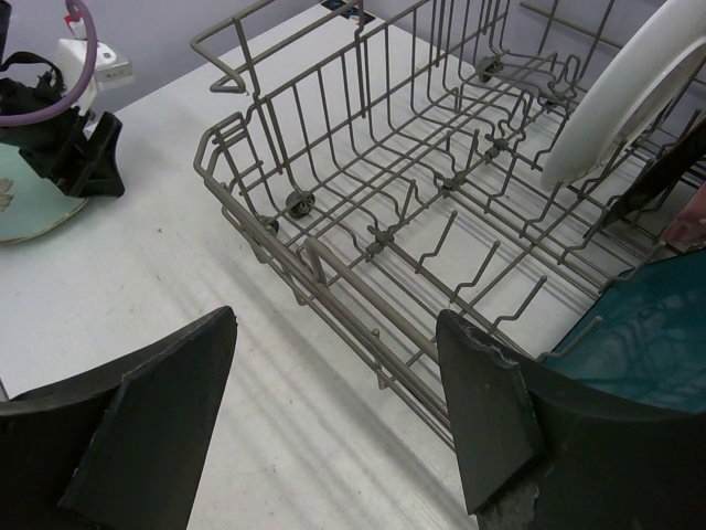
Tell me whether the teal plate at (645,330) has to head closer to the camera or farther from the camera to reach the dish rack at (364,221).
farther

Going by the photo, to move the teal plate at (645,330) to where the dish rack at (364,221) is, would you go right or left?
left

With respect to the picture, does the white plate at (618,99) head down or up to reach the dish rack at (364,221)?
down

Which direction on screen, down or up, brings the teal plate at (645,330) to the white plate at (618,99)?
up

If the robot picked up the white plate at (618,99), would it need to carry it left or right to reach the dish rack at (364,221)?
left

